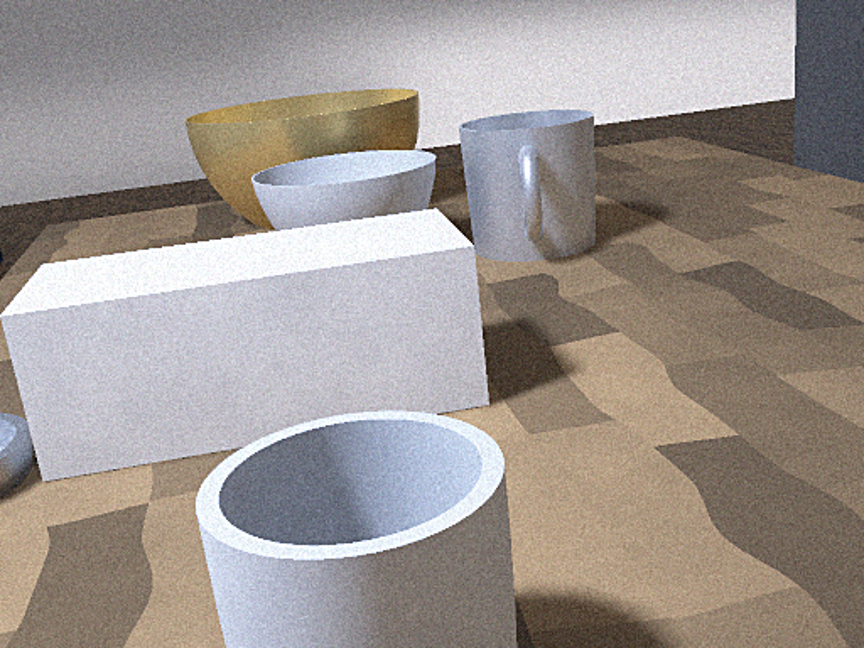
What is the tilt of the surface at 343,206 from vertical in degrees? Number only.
16
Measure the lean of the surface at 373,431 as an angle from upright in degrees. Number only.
0
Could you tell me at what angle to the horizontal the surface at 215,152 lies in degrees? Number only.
80
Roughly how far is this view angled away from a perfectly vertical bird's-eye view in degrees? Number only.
72
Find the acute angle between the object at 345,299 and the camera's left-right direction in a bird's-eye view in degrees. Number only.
10
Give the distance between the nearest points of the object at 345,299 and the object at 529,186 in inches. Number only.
4.3
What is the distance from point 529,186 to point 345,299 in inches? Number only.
7.5
